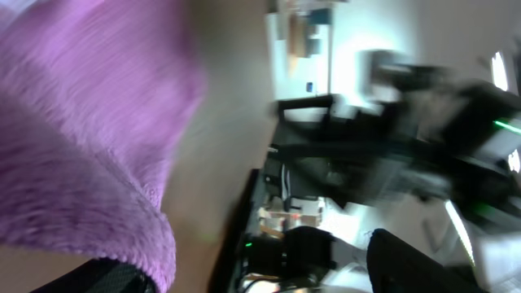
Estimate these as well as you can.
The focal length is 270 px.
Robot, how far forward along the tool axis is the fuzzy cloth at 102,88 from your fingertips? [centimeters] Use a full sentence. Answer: Along the tool axis, the fuzzy cloth at 102,88 sits beyond the tool tip by 11.7 cm.
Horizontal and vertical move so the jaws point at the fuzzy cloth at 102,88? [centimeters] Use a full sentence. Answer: To line the gripper up with the fuzzy cloth at 102,88, it should move 11.4 cm left and 2.7 cm up.
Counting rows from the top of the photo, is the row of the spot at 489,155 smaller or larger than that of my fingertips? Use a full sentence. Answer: The row number is smaller for the spot at 489,155.
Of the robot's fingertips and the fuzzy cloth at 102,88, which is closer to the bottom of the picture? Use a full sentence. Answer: The robot's fingertips are closer to the bottom edge than the fuzzy cloth at 102,88.
